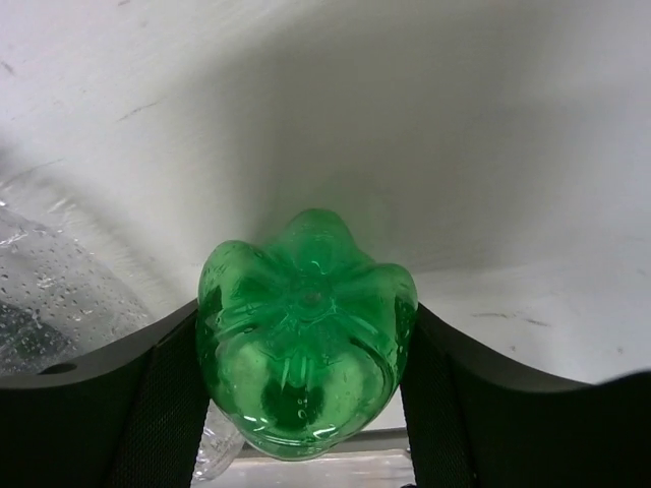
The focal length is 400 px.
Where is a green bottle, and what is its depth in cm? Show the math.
Position in the image: (306, 322)
Opposite edges: (207, 260), (386, 403)
Size in pixels = √((386 - 207)² + (403 - 260)²) = 229 px
Actual size ≈ 6.2 cm
Depth = focal length × actual size / size in pixels = 400 × 6.2 / 229 = 10.8 cm
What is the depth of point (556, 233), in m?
0.133
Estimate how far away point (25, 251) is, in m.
0.158
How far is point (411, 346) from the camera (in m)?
0.113
